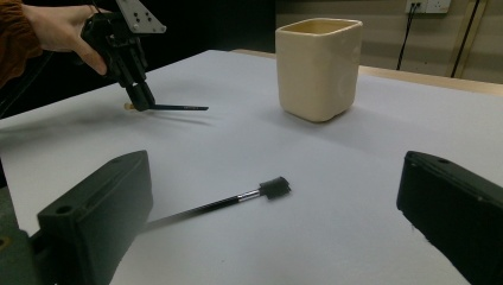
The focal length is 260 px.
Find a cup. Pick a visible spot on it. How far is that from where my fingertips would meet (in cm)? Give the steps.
Where the fingertips would meet: pixel (271, 156), depth ≈ 11.2 cm
Cup: pixel (318, 42), depth ≈ 26.8 cm
Forward = object depth - fingertip depth = 26.8 - 11.2 = 15.6 cm
Right of the fingertips ≈ 6.2 cm
Down from the fingertips ≈ -11.0 cm
Total distance = √(forward² + right² + down²) = √(15.6² + 6.2² + (-11.0)²) = 20.1 cm
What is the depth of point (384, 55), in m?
1.364
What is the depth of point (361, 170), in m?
0.249
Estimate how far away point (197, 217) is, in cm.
22.4
